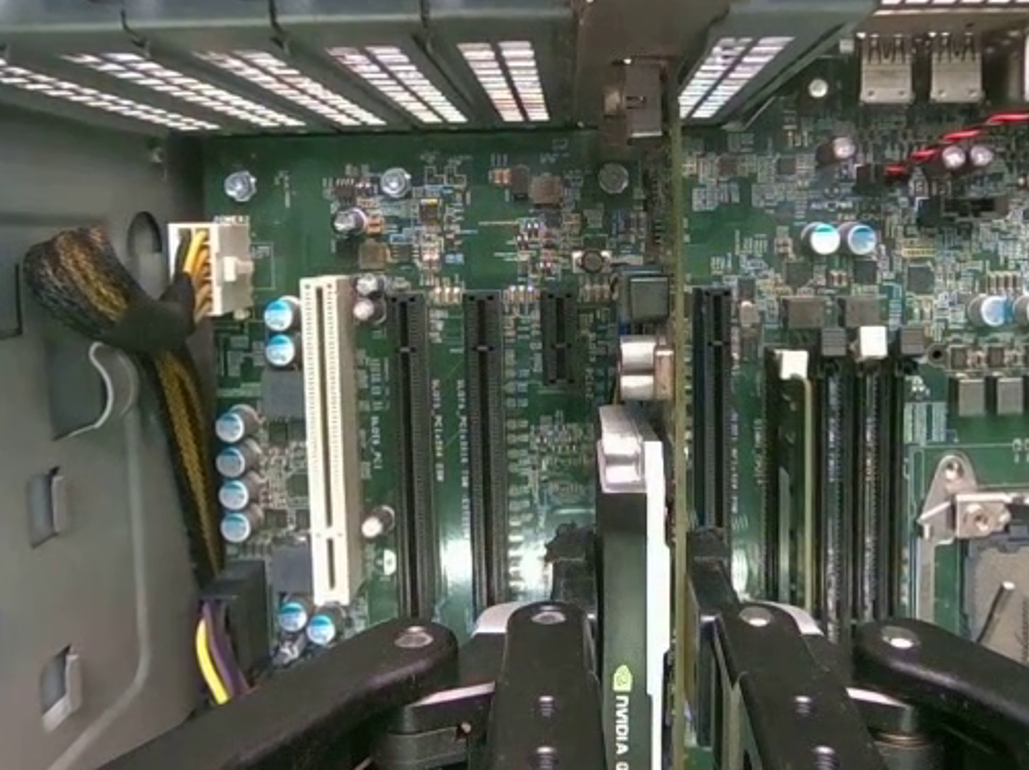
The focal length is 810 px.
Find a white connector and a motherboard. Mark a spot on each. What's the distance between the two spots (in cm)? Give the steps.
White connector: at (327, 296), depth ≈ 20.5 cm
Motherboard: at (947, 358), depth ≈ 22.2 cm
Offset in the image plane ≈ 16.6 cm
Depth offset = 22.2 - 20.5 = 1.7 cm
Total distance = √(offset in the image plane² + depth offset²) = √(16.6² + 1.7²) = 16.7 cm
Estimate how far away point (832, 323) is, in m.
0.220
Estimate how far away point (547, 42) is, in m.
0.125
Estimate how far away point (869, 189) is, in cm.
22.0
